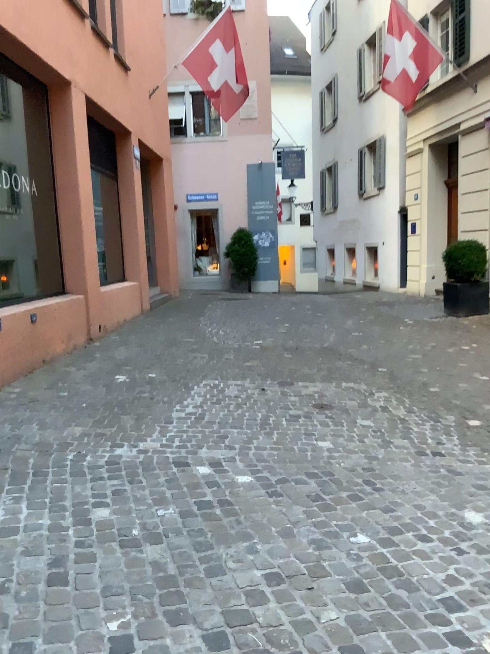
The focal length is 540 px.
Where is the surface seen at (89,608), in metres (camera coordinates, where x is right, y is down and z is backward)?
(-0.54, 1.01, -1.90)

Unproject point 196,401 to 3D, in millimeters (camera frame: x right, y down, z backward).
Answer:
(-396, 678, -4543)

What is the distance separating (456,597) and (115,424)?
2.51 meters

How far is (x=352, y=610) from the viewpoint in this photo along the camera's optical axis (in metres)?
1.99

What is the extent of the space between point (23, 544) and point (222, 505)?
94cm

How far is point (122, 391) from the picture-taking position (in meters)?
4.72

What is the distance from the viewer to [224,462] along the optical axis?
10.9 ft

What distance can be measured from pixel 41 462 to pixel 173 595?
1.47 m

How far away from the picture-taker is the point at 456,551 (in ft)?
7.95

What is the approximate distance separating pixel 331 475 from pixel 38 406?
2352 mm

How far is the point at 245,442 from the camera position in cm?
368

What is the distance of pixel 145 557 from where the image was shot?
2242 millimetres

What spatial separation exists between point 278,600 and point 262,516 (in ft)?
2.14

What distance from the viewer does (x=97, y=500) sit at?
8.86 feet

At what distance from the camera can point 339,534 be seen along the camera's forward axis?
8.27ft

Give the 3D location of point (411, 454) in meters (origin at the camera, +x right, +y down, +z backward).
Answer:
(1.10, 0.89, -3.58)

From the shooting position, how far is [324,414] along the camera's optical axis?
435 cm
